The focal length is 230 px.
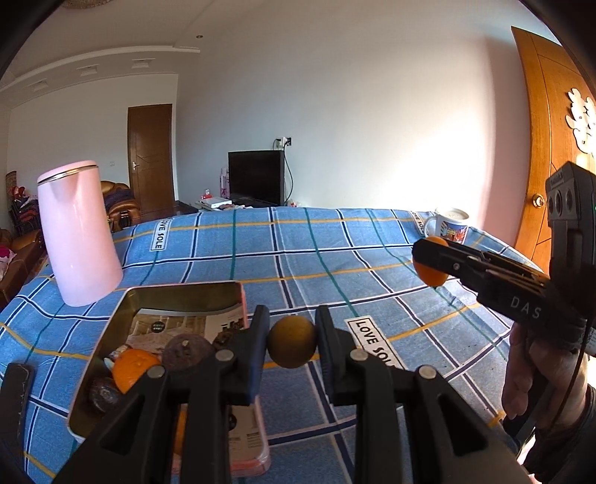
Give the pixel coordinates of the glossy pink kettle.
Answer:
(80, 235)

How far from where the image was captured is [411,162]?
1.085 metres

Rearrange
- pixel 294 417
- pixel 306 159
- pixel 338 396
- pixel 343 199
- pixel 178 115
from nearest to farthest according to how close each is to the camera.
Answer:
pixel 338 396
pixel 294 417
pixel 343 199
pixel 306 159
pixel 178 115

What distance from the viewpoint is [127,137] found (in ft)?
9.324

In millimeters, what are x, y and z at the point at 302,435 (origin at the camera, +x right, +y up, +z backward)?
(9, -140, -135)

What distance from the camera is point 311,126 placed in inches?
58.54

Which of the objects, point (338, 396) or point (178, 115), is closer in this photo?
point (338, 396)

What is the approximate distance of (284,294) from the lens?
31.0 centimetres

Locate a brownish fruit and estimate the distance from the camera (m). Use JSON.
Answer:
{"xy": [292, 341], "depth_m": 0.100}

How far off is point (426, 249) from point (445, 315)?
0.185 metres

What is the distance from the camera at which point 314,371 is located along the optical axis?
196 millimetres

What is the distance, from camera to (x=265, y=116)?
177.0 centimetres

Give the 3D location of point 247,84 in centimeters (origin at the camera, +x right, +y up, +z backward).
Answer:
(-44.5, 172.3, -180.3)

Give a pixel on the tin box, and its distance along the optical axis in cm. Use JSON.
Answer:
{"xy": [149, 298], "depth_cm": 24.1}

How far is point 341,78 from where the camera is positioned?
1165mm

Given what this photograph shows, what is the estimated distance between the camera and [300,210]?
19.53 inches

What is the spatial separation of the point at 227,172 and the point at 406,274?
2299mm

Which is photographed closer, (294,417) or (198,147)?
(294,417)

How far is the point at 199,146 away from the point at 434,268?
3.448 meters

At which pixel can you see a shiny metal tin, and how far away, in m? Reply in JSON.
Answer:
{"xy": [179, 294], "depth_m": 0.248}

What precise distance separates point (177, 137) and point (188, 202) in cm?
130.6
